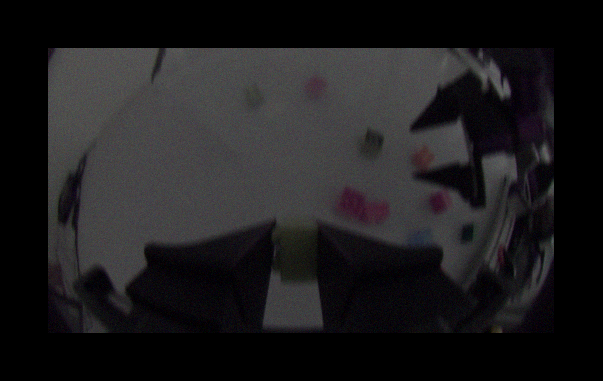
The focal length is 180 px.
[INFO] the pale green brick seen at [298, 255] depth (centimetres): 9.0
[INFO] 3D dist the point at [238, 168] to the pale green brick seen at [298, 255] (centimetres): 19.9
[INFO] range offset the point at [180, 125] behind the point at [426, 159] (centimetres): 7.6
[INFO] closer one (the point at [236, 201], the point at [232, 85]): point at [232, 85]
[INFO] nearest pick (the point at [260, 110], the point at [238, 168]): point at [260, 110]
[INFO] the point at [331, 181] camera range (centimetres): 24.5
